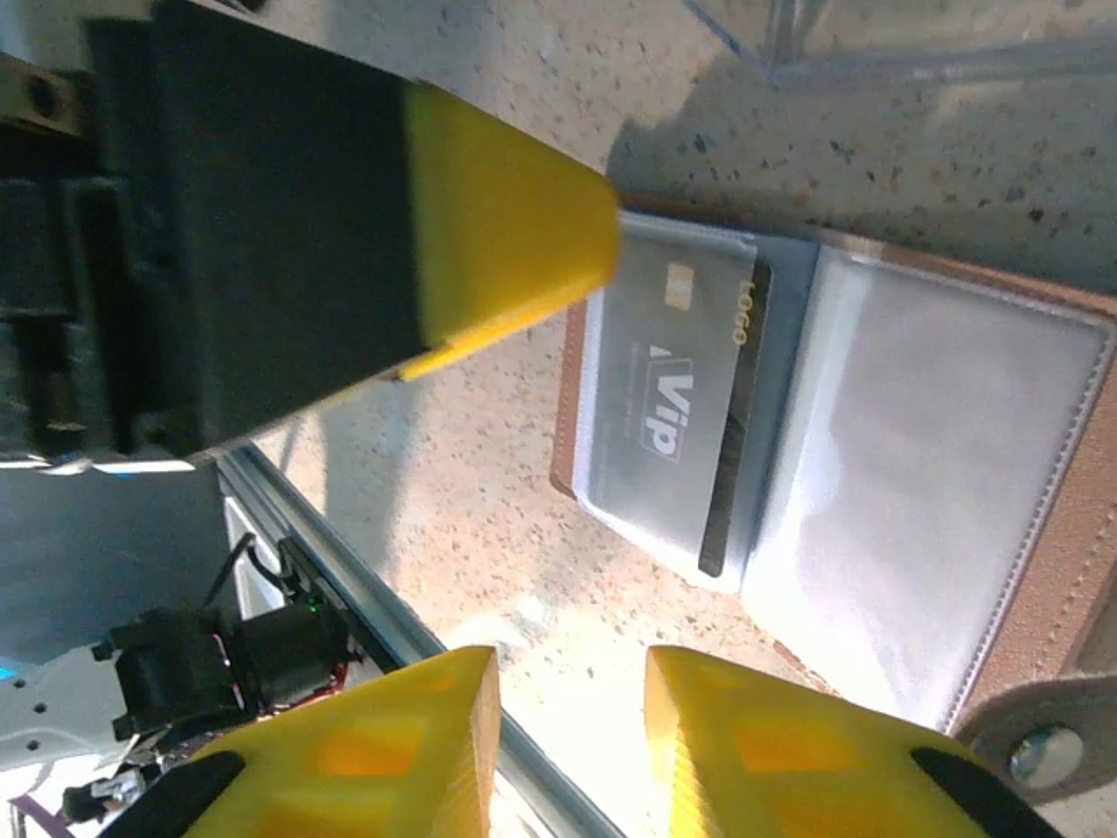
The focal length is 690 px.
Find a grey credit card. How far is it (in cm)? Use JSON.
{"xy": [672, 332], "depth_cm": 18.0}
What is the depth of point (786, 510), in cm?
16.7
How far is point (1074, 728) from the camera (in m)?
0.135
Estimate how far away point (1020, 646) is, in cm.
14.1
